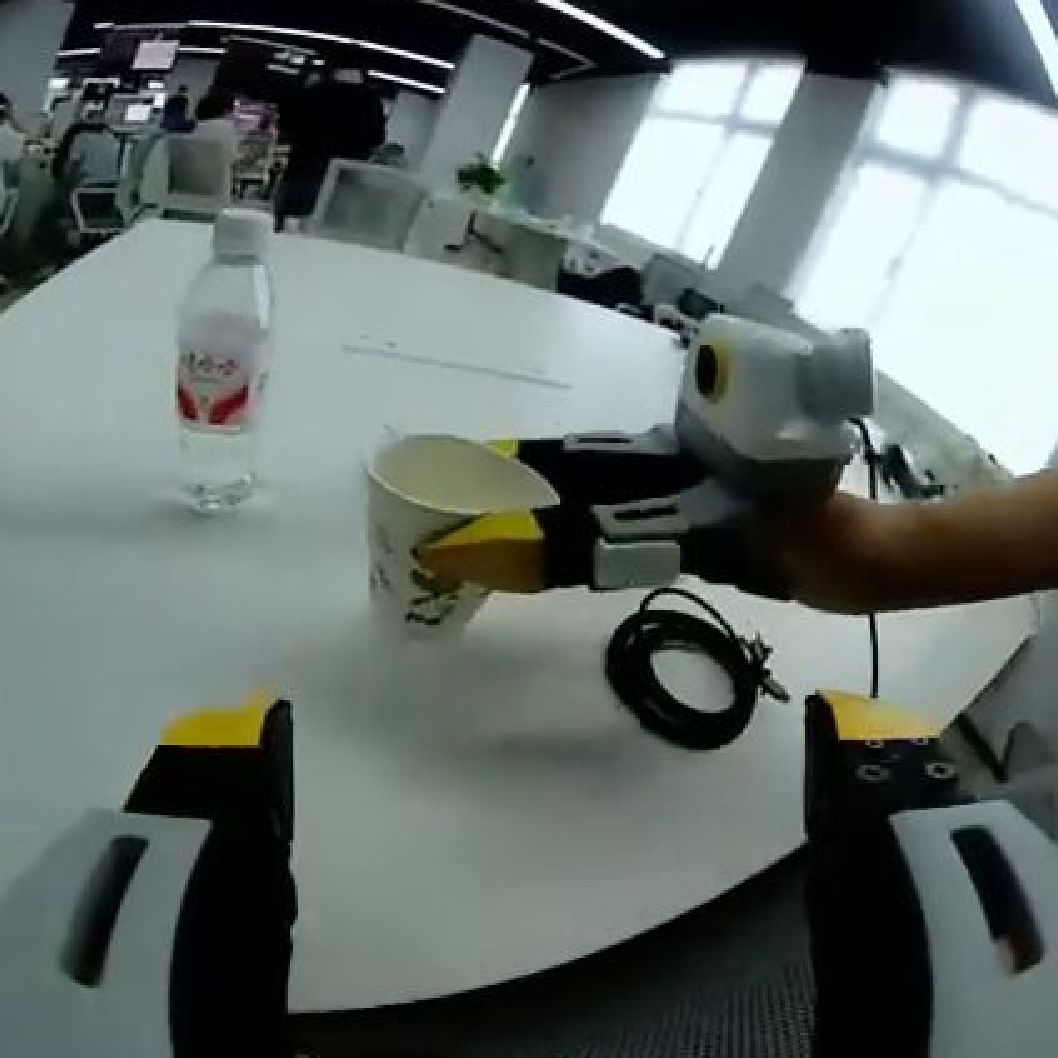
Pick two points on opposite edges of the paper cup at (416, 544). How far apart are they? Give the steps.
Actual size ≈ 8.9 cm
Edge pixels: (374, 603), (487, 447)
Size in the image = √((487 − 374)² + (603 − 447)²) = 193 px
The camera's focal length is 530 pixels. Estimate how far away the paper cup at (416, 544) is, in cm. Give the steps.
Distance = focal length × actual size / size in the image = 530 × 8.9 / 193 = 24.4 cm
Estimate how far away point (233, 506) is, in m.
0.295
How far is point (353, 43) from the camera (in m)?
4.033
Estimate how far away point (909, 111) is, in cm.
178.6
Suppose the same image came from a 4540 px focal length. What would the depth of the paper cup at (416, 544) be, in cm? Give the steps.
Distance = focal length × actual size / size in the image = 4540 × 8.9 / 193 = 209.4 cm
